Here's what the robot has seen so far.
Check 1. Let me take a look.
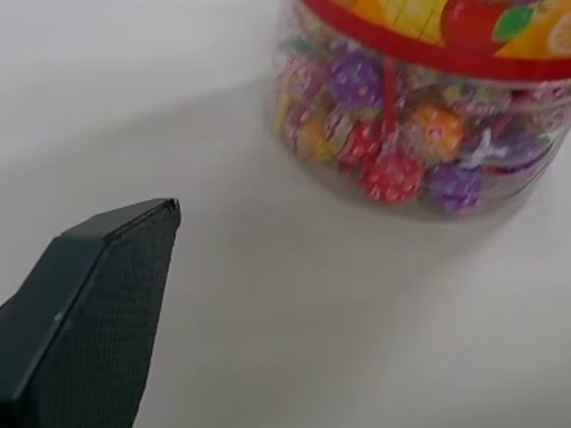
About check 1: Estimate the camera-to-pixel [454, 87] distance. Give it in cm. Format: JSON {"estimate_cm": 17.9}
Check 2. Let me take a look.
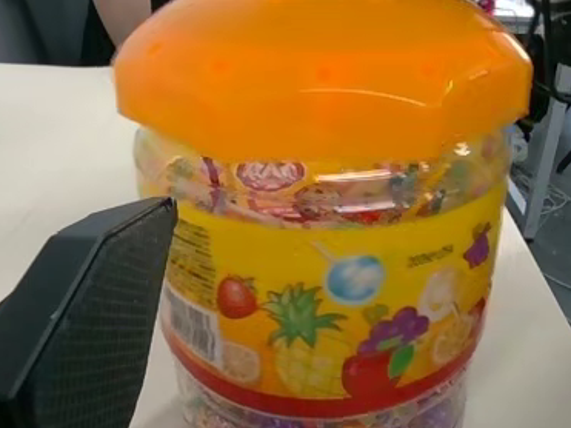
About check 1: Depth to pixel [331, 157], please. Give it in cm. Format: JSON {"estimate_cm": 21.6}
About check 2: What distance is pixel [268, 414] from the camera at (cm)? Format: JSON {"estimate_cm": 20.2}
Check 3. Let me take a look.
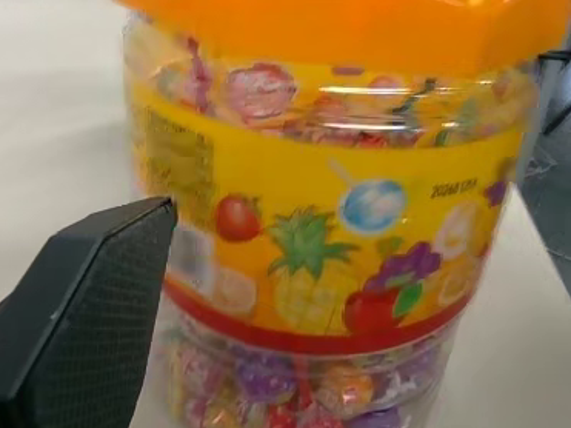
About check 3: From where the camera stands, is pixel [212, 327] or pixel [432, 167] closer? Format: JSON {"estimate": "pixel [432, 167]"}
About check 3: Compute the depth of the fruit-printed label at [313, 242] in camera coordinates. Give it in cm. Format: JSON {"estimate_cm": 15.9}
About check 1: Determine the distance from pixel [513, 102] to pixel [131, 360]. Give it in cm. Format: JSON {"estimate_cm": 14.7}
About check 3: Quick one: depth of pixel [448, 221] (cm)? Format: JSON {"estimate_cm": 16.2}
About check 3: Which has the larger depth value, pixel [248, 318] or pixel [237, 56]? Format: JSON {"estimate": "pixel [248, 318]"}
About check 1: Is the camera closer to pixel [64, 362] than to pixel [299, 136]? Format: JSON {"estimate": true}
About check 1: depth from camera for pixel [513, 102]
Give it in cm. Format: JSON {"estimate_cm": 18.6}
